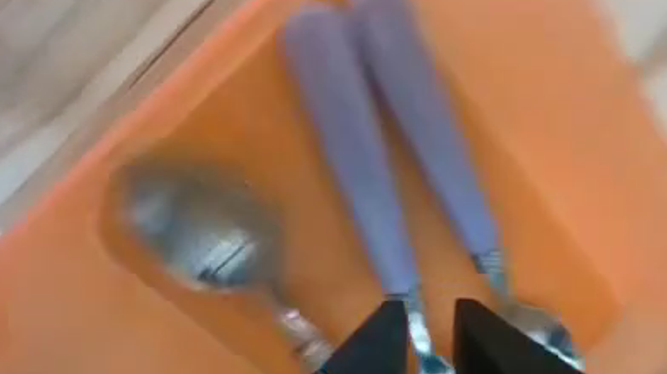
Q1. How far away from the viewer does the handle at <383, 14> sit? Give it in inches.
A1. Around 5.6in.

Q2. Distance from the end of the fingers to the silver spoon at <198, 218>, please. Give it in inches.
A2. Estimated at 2.8in.

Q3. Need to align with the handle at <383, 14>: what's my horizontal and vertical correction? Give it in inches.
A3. 0.4in to the left and 2.3in up should do it.

